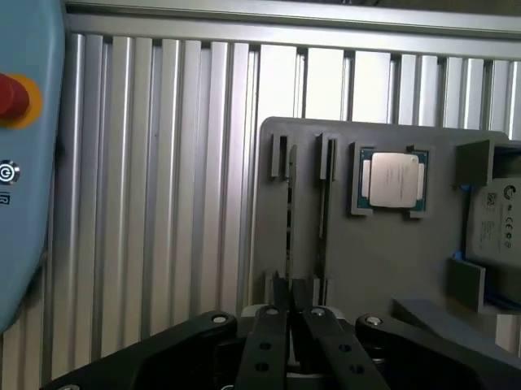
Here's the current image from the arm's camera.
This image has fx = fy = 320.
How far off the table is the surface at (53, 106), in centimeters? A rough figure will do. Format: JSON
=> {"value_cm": 4}
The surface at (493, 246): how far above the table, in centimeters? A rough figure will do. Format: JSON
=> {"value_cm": 4}
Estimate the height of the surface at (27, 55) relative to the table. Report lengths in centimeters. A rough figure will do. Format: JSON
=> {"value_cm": 4}
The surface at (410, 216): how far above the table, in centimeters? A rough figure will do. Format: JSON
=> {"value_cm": 2}
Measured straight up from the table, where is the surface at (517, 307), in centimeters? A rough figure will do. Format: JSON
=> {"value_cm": 6}
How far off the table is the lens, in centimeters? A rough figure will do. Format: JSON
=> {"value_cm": 27}
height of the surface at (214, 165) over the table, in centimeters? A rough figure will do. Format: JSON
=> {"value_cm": 0}
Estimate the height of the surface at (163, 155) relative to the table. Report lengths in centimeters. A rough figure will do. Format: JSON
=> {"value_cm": 0}
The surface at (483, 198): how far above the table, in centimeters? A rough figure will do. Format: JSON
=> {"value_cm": 3}
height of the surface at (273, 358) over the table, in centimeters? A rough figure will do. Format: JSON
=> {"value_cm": 19}
